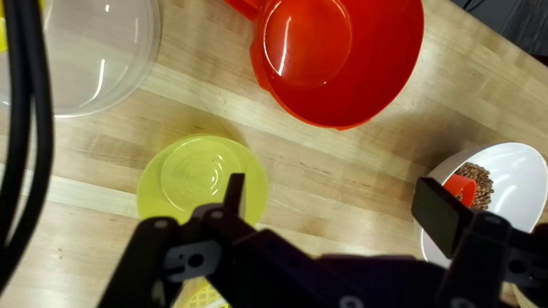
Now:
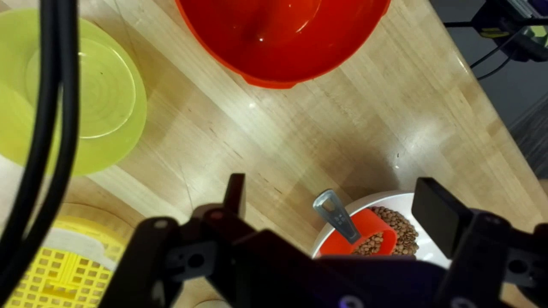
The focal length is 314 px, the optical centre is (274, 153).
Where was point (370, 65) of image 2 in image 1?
hidden
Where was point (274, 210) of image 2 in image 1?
[367, 200]
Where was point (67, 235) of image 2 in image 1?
hidden
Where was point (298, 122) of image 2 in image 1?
[363, 129]
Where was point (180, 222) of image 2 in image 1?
[301, 239]
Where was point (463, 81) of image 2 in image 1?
[482, 37]
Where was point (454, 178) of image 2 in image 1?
[500, 114]
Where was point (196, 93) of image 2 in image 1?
[282, 142]
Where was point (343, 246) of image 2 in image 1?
hidden
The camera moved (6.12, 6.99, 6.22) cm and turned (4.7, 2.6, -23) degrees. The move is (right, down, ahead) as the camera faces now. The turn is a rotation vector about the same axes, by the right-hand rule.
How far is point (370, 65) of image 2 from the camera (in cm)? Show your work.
Match in image 1: hidden, so can't triangulate
Estimated depth ≈ 29.7 cm
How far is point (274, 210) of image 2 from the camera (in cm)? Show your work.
Match in image 1: (367, 200)
Lens distortion: small
With the camera's turn undone = (367, 200) rotated by (-4.7, -2.6, 23) degrees = (323, 256)
Shift in x = 323 - 274 = 49 px
Pixels from centre = 323 - 274 = 49 px
Depth = (focal length * move right - pixels from centre * move ahead) / shift = (314 * 6.12 - 49 * 6.22) / 49 = (1921.68 - 304.78) / 49 = 1616.9 / 49 = 33.0 cm
